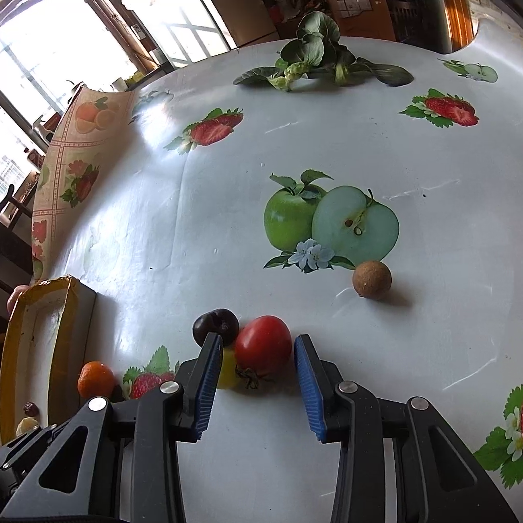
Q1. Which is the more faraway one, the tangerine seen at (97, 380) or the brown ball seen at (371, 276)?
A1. I think the tangerine.

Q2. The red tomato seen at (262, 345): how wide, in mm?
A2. I'd estimate 29 mm.

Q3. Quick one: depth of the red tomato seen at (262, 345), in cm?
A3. 11.6 cm, roughly.

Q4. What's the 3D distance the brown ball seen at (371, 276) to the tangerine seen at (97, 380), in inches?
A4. 7.7 in

